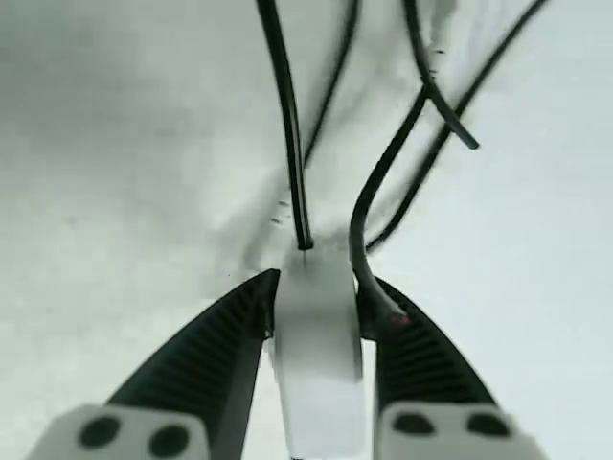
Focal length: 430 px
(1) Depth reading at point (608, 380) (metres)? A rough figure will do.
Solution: approx. 0.32 m
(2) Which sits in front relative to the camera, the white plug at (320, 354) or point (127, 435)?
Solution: point (127, 435)
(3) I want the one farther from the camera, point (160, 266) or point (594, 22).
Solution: point (594, 22)
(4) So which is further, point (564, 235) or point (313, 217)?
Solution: point (564, 235)
